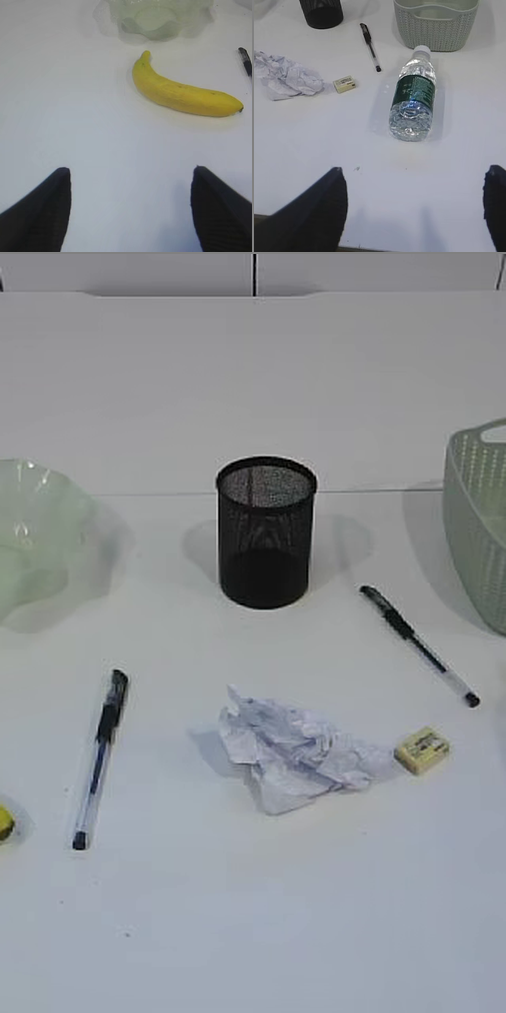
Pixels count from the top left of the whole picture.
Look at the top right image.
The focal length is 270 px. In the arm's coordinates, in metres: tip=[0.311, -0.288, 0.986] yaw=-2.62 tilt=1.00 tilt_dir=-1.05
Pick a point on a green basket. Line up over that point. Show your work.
Green basket: pixel (436, 19)
Going straight down, the gripper lands at: (411, 246)
Offset right in the image: about 0.045 m
Offset up in the image: about 0.340 m
Image right, in the arm's axes = (cos(yaw), sin(yaw)) = (cos(-2.62), sin(-2.62)) = (-0.867, -0.498)
Image up, in the arm's axes = (-sin(yaw), cos(yaw)) = (0.498, -0.867)
Move = offset right * image right + offset up * image up = 0.045 * (-0.867, -0.498) + 0.340 * (0.498, -0.867) = (0.130, -0.317) m
Goal = tip + move = (0.311, -0.288) + (0.130, -0.317) = (0.441, -0.605) m
Length of the move = sqrt(0.130^2 + (-0.317)^2) = 0.343 m
Lined up to begin with (within 0.02 m)? 0.343 >= 0.02, so no
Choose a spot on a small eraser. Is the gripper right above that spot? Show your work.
Small eraser: pixel (344, 83)
Going straight down, the gripper lands at: (411, 246)
Offset right in the image: about -0.110 m
Offset up in the image: about 0.251 m
Image right, in the arm's axes = (cos(yaw), sin(yaw)) = (cos(-2.62), sin(-2.62)) = (-0.867, -0.498)
Image up, in the arm's axes = (-sin(yaw), cos(yaw)) = (0.498, -0.867)
Move = offset right * image right + offset up * image up = -0.110 * (-0.867, -0.498) + 0.251 * (0.498, -0.867) = (0.220, -0.163) m
Goal = tip + move = (0.311, -0.288) + (0.220, -0.163) = (0.531, -0.451) m
Length of the move = sqrt(0.220^2 + (-0.163)^2) = 0.274 m
Lined up (within 0.02 m)? 0.274 >= 0.02, so no
